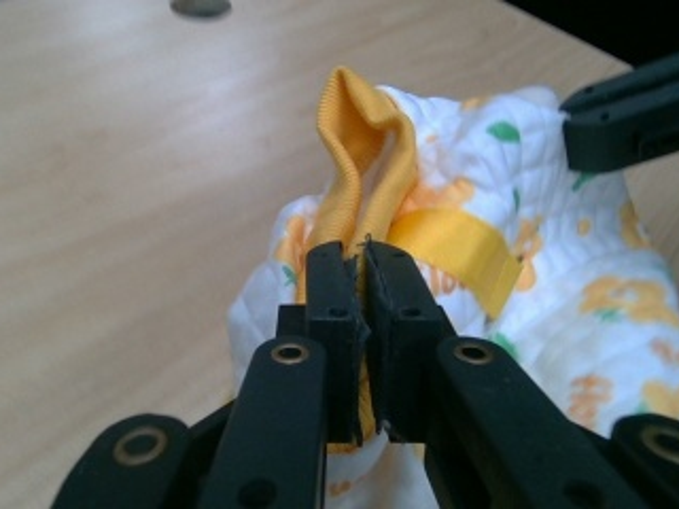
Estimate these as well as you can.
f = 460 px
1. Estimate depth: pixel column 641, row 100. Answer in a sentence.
The z-distance from the camera to pixel column 641, row 100 is 149 mm.
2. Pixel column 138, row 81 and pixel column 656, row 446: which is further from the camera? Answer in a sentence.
Given pixel column 138, row 81 and pixel column 656, row 446, the farther one from the lens is pixel column 138, row 81.
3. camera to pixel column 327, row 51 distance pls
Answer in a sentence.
The distance from the camera to pixel column 327, row 51 is 350 mm.
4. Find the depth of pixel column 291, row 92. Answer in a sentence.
The range from the camera to pixel column 291, row 92 is 311 mm.
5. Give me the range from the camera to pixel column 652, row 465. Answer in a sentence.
The distance from the camera to pixel column 652, row 465 is 56 mm.
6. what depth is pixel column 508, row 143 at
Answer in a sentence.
In camera coordinates, pixel column 508, row 143 has a depth of 128 mm.
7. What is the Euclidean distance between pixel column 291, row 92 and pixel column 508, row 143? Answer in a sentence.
The distance from pixel column 291, row 92 to pixel column 508, row 143 is 215 mm.
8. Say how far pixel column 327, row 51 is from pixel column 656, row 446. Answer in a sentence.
The distance of pixel column 327, row 51 from pixel column 656, row 446 is about 345 mm.
